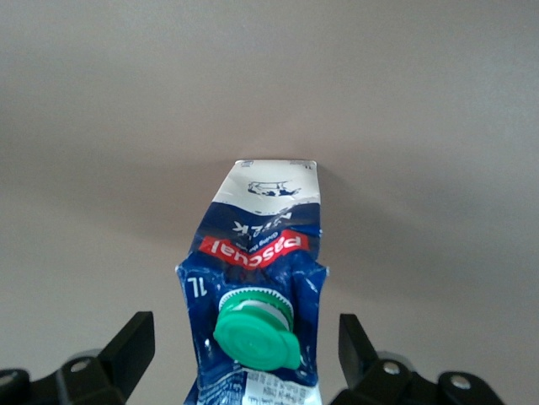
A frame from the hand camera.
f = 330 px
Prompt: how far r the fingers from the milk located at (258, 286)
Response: 0.044 meters

